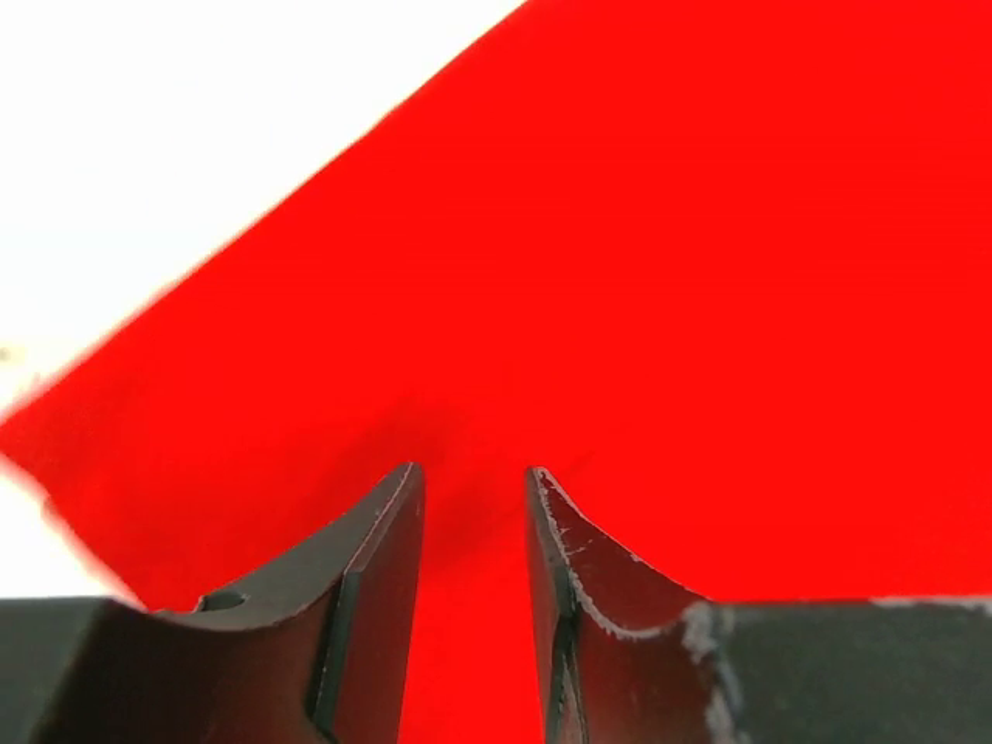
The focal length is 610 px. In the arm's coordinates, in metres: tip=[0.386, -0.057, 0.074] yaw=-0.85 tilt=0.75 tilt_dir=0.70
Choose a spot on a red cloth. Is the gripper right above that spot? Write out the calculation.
Red cloth: at (659, 254)
Going straight down, the gripper lands at: (475, 436)
Error right in the image ≈ 0.059 m
Error up in the image ≈ 0.060 m
Image right, in the arm's axes = (cos(yaw), sin(yaw)) = (cos(-0.85), sin(-0.85)) = (0.660, -0.751)
Image up, in the arm's axes = (-sin(yaw), cos(yaw)) = (0.751, 0.660)
Move = error right × image right + error up × image up = 0.059 × (0.660, -0.751) + 0.060 × (0.751, 0.660) = (0.084, -0.005) m
Target = tip + move = (0.386, -0.057) + (0.084, -0.005) = (0.470, -0.062) m
Distance to move = √(0.084² + (-0.005)²) = 0.084 m
Lined up (within 0.02 m)? 0.084 ≥ 0.02, so no
